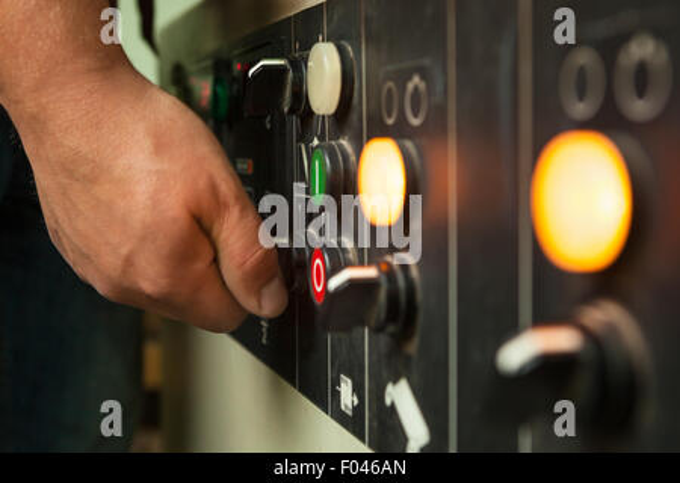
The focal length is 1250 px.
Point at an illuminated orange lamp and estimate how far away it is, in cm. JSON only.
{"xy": [582, 201], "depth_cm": 28.5}
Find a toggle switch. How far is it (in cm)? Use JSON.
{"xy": [578, 369], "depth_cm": 28.5}
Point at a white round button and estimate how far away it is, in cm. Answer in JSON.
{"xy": [324, 79], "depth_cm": 44.1}
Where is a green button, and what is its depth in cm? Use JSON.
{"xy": [318, 175], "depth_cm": 45.0}
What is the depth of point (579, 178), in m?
0.287
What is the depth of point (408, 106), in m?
0.382
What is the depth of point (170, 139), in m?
0.495
